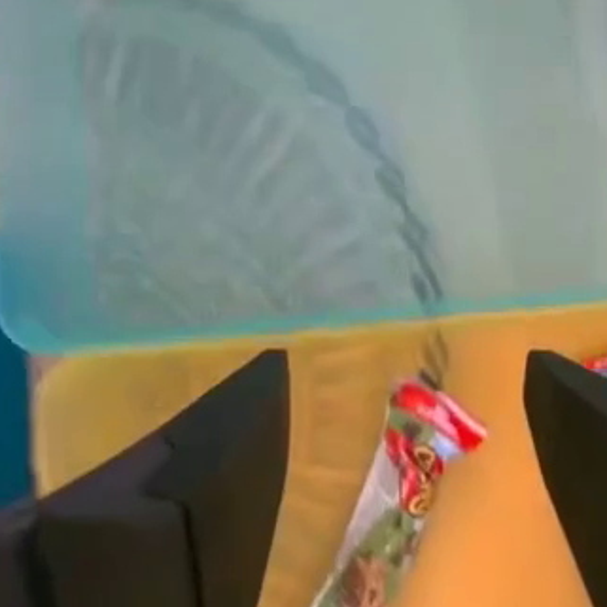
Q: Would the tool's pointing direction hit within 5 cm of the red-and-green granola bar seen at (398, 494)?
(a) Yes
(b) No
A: b
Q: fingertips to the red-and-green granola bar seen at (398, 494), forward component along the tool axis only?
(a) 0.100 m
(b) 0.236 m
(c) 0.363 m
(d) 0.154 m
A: a
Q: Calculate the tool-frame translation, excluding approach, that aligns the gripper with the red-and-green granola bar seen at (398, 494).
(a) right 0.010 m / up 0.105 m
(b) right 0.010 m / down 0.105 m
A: b
